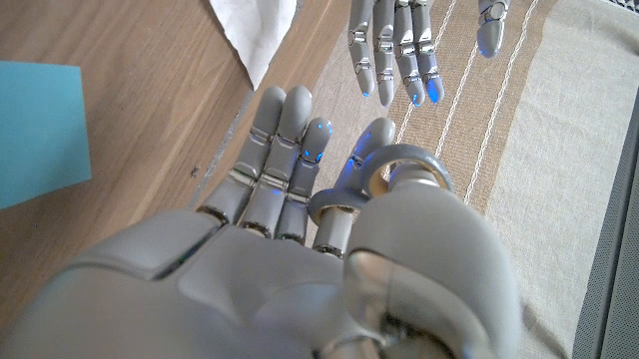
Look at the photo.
Operator: I need to know which is nearer the camera, the spot at (208, 150) or the spot at (340, 24).
Robot: The spot at (208, 150)
Operator: Tell me the distance from the camera to the spot at (416, 137). Use millimeters.
Robot: 605 mm
Operator: Am I right that the spot at (240, 148) is closer to the camera than the spot at (91, 131), or not?
Robot: No
Operator: Measure the straight-line distance from the spot at (416, 137) to the spot at (495, 16). Use millimeters.
Robot: 429 mm
Operator: the spot at (109, 161) further than 80 mm from cam
Robot: Yes
